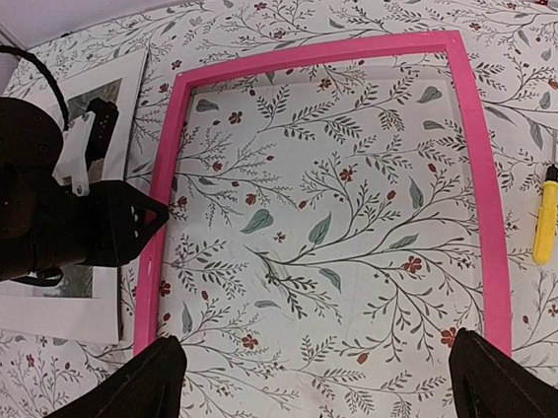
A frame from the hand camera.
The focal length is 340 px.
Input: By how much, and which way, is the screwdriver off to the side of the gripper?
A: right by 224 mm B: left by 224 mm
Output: A
